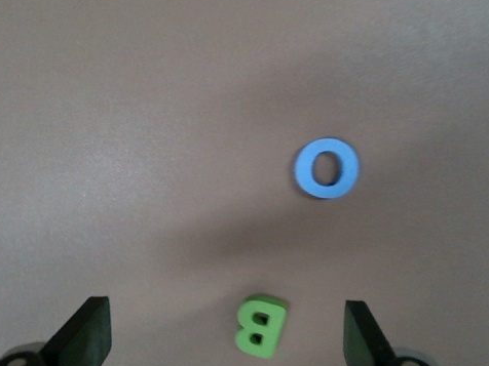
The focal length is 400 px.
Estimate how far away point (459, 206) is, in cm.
22.2
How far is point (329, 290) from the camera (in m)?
0.225
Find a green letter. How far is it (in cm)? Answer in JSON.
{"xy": [262, 313], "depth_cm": 22.4}
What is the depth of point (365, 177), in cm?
22.0
